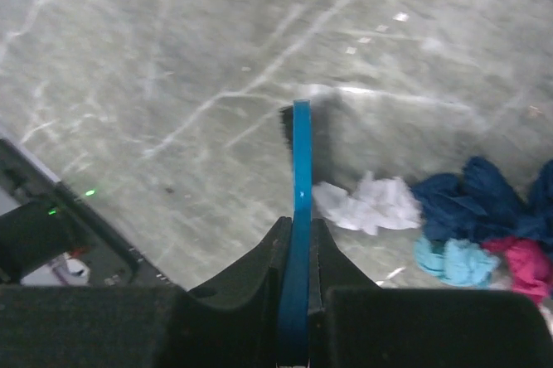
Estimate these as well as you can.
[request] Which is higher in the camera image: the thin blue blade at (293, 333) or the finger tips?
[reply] The finger tips
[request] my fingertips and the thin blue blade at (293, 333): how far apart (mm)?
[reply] Around 62 mm
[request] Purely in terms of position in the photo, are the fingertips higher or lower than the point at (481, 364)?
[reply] Higher
